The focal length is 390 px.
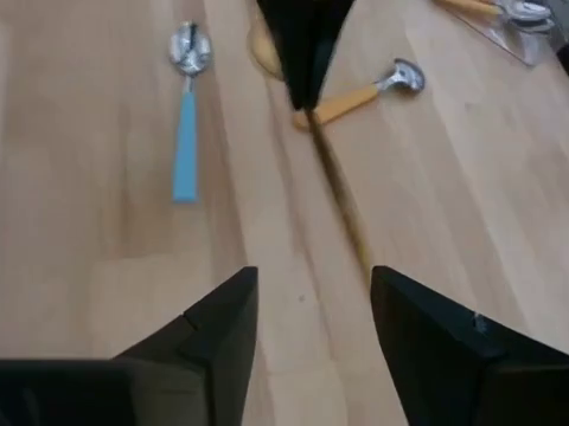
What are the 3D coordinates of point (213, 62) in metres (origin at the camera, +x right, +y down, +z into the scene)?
(-0.057, -0.122, 0.309)

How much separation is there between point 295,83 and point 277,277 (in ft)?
0.400

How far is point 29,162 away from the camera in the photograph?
0.722 ft

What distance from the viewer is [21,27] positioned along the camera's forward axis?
0.256 m

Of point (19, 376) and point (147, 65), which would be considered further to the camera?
point (147, 65)

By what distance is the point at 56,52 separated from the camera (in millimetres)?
258

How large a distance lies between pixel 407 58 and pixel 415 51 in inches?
0.85

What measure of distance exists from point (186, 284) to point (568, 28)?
574mm

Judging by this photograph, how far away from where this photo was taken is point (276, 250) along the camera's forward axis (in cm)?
25.9

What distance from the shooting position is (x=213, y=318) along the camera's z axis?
71 mm

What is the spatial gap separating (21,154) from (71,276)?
80 mm

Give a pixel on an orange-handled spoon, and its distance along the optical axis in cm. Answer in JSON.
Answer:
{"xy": [362, 97], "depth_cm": 35.1}

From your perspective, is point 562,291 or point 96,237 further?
point 562,291

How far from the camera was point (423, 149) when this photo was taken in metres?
0.363

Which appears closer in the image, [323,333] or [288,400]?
[288,400]

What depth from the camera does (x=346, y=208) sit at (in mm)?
296

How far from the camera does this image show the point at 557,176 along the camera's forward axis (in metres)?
0.434

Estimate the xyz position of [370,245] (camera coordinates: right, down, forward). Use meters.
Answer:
(0.065, 0.025, 0.290)
